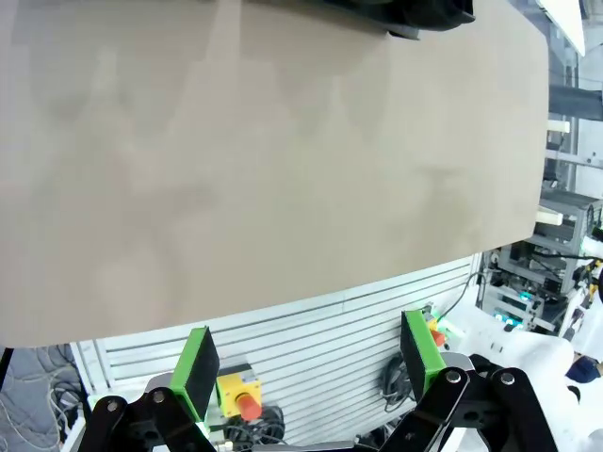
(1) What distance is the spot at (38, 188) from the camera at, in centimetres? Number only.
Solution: 26.8
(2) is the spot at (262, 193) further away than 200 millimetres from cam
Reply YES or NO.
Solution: YES
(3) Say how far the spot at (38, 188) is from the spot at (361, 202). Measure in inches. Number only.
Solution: 15.9
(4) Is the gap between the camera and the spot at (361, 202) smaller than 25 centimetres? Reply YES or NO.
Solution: NO
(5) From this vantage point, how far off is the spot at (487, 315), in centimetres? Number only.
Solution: 83.0
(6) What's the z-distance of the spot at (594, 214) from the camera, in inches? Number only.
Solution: 73.2
